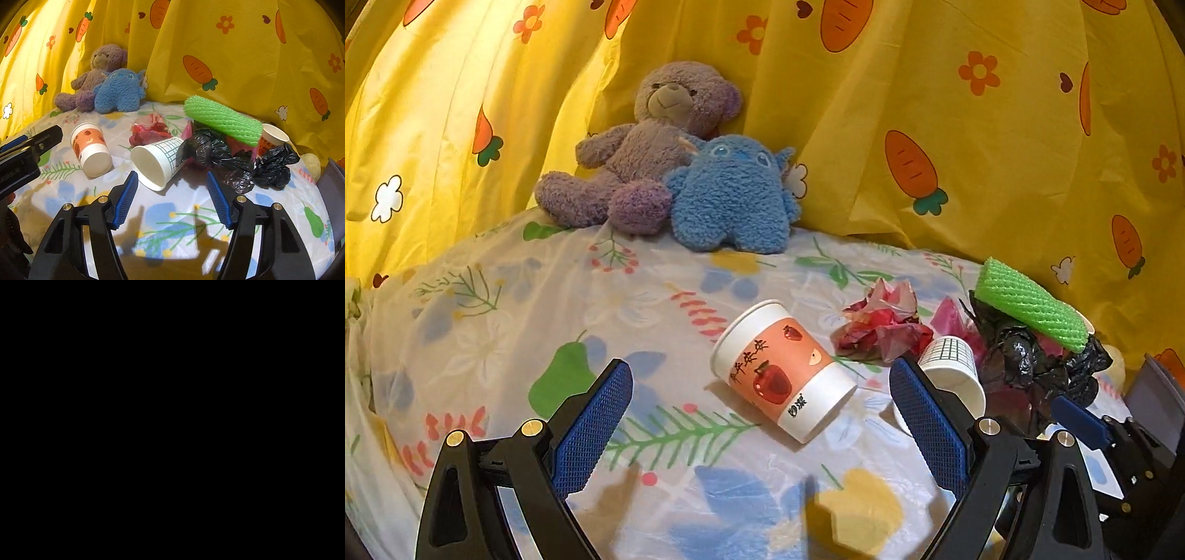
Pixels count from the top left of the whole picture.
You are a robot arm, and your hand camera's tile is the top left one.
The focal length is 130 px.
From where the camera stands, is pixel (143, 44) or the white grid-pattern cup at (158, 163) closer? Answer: The white grid-pattern cup at (158, 163).
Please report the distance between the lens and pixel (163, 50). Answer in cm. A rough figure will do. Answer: 35 cm.
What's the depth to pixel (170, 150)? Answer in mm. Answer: 182 mm.
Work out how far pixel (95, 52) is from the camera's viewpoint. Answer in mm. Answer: 440 mm.
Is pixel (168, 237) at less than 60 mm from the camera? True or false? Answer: False.
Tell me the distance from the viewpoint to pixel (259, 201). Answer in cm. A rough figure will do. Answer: 17 cm.
